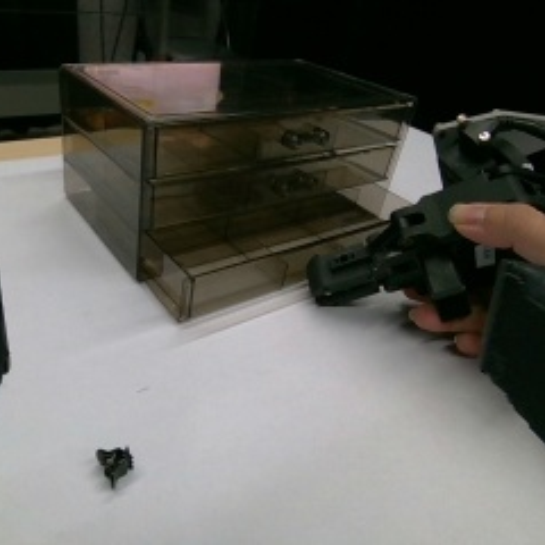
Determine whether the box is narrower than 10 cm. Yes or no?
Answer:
no
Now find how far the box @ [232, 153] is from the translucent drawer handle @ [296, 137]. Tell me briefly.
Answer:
About 5.1 cm, straight-line.
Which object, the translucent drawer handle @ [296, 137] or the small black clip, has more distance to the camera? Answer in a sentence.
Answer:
I'd go with the translucent drawer handle.
